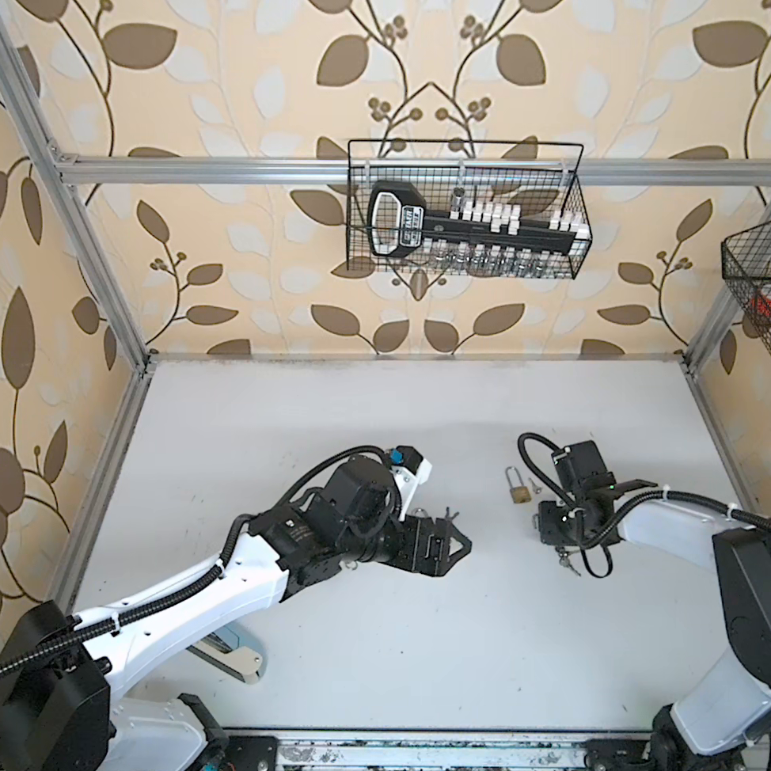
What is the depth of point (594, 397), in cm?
114.5
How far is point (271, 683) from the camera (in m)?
0.836
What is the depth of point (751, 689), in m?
0.527
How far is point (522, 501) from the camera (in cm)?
100.9
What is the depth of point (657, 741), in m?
0.670
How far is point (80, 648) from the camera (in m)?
0.440
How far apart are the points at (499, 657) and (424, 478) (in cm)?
32.1
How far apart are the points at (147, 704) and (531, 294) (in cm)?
93.9
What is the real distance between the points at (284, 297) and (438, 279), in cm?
30.4
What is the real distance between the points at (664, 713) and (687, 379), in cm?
74.0
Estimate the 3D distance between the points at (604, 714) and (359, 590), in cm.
39.0
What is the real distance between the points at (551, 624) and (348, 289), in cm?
69.3
